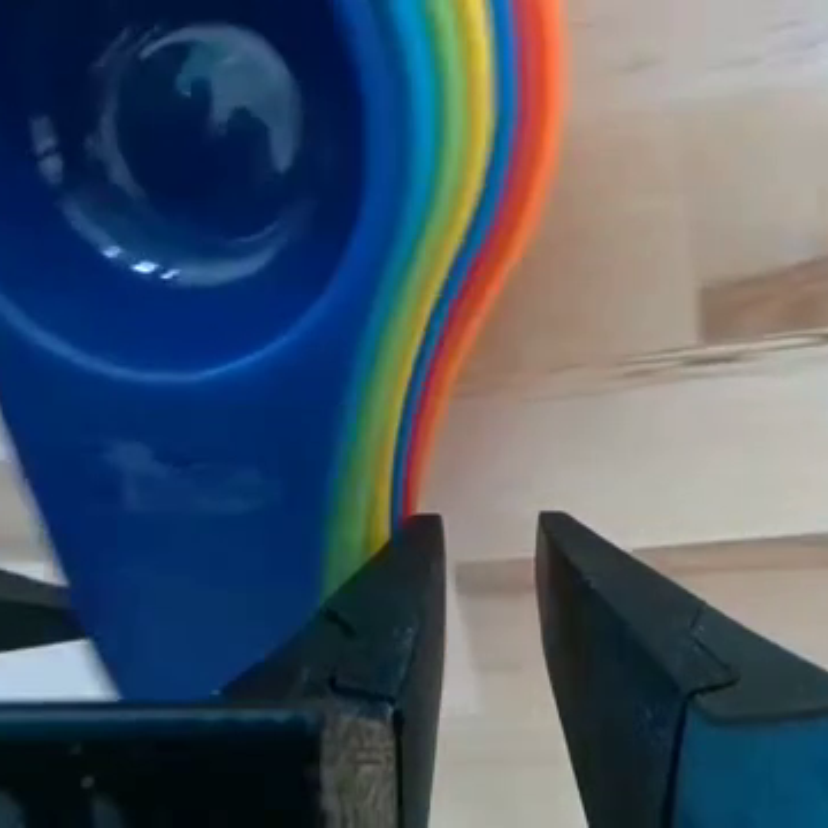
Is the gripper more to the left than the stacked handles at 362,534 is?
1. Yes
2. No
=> 2. No
